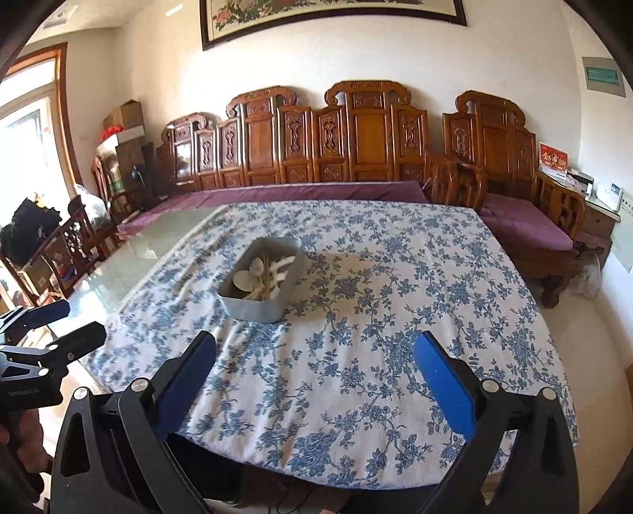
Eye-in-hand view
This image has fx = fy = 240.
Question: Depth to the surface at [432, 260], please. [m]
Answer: About 0.521 m.

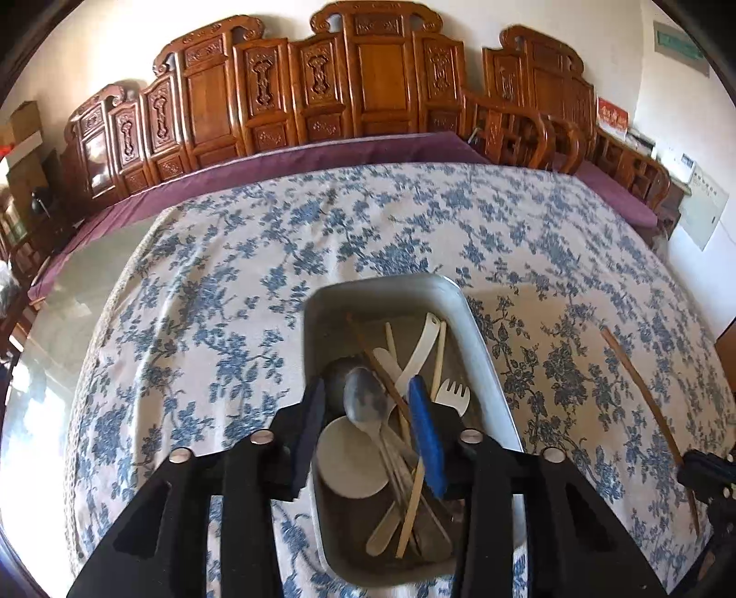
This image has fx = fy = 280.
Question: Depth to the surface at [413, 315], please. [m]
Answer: About 0.254 m.

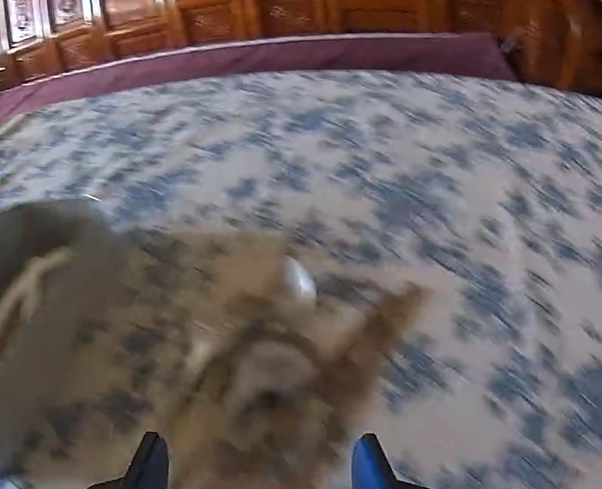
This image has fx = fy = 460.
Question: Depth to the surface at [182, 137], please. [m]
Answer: About 0.501 m.

